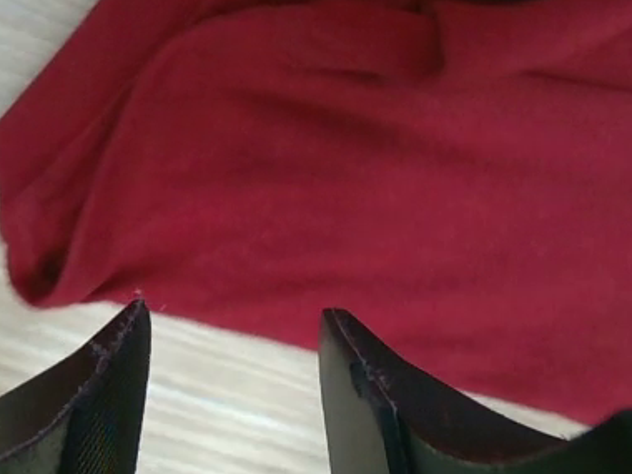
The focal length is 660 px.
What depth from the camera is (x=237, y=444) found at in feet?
0.814

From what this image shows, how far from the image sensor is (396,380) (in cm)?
10.0

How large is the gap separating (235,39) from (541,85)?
0.086 meters

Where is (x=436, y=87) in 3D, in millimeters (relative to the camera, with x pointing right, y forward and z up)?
(33, 182, 41)

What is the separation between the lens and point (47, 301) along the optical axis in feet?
0.624

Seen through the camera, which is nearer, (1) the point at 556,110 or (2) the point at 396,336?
(1) the point at 556,110

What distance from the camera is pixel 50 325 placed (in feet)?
0.688

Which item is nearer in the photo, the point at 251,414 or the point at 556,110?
the point at 556,110

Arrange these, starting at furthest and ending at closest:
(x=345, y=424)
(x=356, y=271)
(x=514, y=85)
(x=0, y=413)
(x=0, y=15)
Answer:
(x=356, y=271), (x=514, y=85), (x=0, y=15), (x=345, y=424), (x=0, y=413)

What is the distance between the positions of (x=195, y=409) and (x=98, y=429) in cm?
15.4

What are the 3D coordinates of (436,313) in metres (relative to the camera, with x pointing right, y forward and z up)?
(0.040, 0.222, -0.025)

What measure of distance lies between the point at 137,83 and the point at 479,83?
93 mm

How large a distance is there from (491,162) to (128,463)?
135 mm

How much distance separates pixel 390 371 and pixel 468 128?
0.106 metres

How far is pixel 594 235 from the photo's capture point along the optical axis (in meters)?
0.215

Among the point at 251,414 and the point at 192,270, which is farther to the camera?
the point at 251,414

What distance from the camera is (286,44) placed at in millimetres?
170

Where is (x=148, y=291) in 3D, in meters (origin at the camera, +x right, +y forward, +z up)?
(-0.052, 0.201, -0.017)

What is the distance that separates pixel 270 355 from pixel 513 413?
0.314 feet

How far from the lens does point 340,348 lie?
0.115 meters

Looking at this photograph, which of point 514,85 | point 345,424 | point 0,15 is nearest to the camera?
point 345,424

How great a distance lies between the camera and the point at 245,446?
249mm

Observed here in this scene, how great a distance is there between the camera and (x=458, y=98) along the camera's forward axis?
0.610 ft
